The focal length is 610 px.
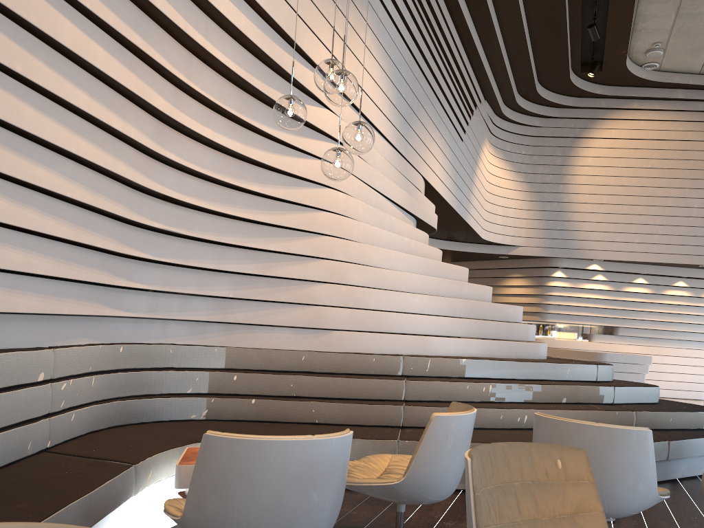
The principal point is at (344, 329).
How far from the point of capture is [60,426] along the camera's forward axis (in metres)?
3.25

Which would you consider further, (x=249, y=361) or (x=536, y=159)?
(x=536, y=159)

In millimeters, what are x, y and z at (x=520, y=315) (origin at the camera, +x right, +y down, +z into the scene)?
(1803, -147, 6215)

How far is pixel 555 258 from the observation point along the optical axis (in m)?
12.0

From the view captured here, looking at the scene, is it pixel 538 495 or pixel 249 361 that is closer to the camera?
pixel 538 495

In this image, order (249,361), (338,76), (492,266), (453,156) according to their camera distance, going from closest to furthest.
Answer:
(338,76) → (249,361) → (453,156) → (492,266)

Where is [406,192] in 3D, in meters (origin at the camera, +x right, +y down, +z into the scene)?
(0.65, -1.45, 6.40)

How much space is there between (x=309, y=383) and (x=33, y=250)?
2.29 meters

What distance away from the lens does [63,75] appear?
249cm

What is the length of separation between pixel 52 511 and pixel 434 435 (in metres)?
1.61

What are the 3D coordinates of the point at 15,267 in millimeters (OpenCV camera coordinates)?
(-1402, -266, 2579)

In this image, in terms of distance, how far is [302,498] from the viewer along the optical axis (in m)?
2.02

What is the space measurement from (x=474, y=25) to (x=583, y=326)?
7.06m

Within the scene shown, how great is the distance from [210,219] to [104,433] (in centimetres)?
150

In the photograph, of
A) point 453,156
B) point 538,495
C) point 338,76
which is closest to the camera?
point 538,495

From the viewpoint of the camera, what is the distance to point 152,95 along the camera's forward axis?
303cm

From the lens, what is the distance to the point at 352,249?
15.9 feet

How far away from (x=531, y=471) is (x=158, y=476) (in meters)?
2.06

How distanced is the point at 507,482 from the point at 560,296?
437 inches

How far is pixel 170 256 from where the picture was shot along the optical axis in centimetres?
384

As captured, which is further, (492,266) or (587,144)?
(492,266)

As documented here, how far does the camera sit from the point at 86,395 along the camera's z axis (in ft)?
11.6

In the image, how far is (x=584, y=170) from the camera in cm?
1178
